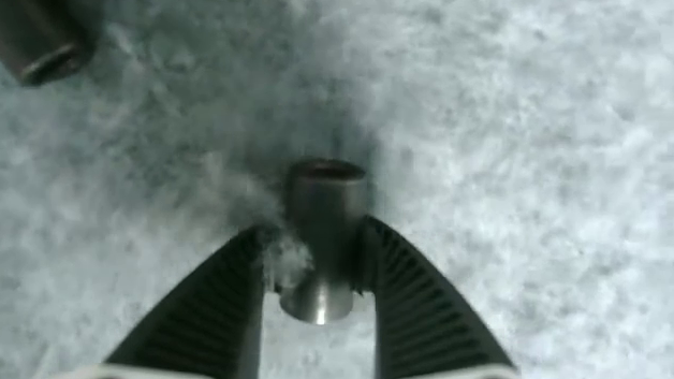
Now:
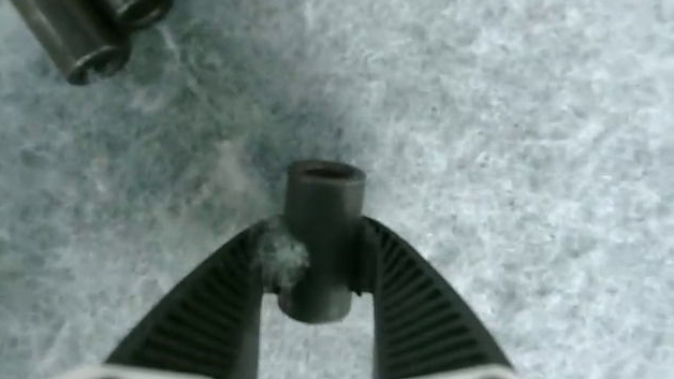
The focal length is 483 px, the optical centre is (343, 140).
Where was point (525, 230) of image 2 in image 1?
[550, 245]
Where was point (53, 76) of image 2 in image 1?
[0, 80]
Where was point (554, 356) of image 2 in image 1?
[573, 375]
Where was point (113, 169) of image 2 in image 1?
[80, 185]
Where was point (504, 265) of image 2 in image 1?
[525, 283]
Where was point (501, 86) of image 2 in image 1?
[532, 82]
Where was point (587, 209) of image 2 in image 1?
[624, 224]
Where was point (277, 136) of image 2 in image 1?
[264, 147]
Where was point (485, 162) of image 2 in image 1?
[508, 171]
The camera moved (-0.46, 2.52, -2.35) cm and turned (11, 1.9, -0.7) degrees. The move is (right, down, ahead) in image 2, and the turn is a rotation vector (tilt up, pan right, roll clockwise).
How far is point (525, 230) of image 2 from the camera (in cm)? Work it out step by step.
In image 1: (550, 245)
Lens distortion: small
Without the rotation = (550, 245) rotated by (-11, -1.9, 0.7) degrees = (542, 348)
Disparity in y = 348 - 230 = 118 px
Pixels from centre = 348 - 140 = 208 px
Depth = (focal length * move down - pixels from centre * move ahead) / disparity = (483 * 2.52 - 208 * (-2.35)) / 118 = (1217.16 - (-488.8)) / 118 = 1705.96 / 118 = 14.5 cm
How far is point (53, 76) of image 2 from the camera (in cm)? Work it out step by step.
In image 1: (0, 80)
Lens distortion: small
Without the rotation = (0, 80) rotated by (-11, -1.9, 0.7) degrees = (-22, 168)
Disparity in y = 168 - 76 = 92 px
Pixels from centre = 168 - 140 = 28 px
Depth = (focal length * move down - pixels from centre * move ahead) / disparity = (483 * 2.52 - 28 * (-2.35)) / 92 = (1217.16 - (-65.8)) / 92 = 1282.96 / 92 = 13.9 cm
